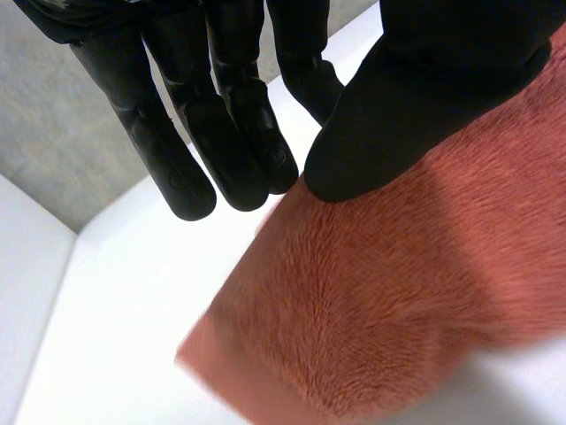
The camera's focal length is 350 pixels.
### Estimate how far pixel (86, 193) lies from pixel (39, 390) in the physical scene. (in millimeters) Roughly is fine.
386mm

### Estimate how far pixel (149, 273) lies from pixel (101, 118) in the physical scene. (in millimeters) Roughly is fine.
353mm

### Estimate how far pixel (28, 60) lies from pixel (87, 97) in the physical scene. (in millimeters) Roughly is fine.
89mm

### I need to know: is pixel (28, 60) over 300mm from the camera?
yes

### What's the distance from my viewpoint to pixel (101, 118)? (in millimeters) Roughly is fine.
590mm

